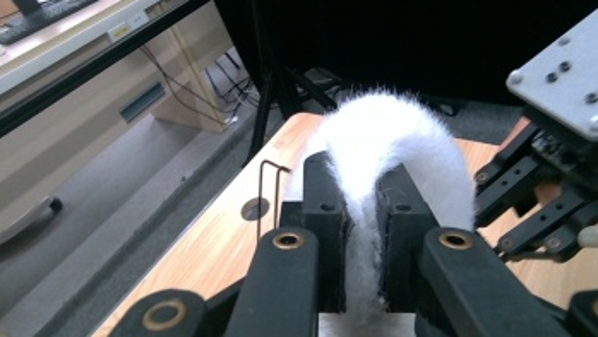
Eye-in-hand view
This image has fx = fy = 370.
Q1. Which object lies further away from the lens, the point at (52, 166) or the point at (569, 147)?
A1. the point at (52, 166)

Q2. Which object lies further away from the lens, the point at (96, 233) or the point at (247, 113)?
A2. the point at (247, 113)

Q3. Which object lies further away from the lens, the point at (573, 142) or the point at (597, 298)?
A3. the point at (573, 142)

Q4. Estimate the distance between the camera and the point at (175, 81). Measure in m.
A4. roughly 1.65 m

Q5. Tell me how far it is between the point at (573, 142) and the point at (52, 166). Measure in m.
A5. roughly 1.52 m

Q6. Please estimate how far the point at (247, 113) lies from the point at (175, 81). Measure in m.
A6. roughly 0.44 m

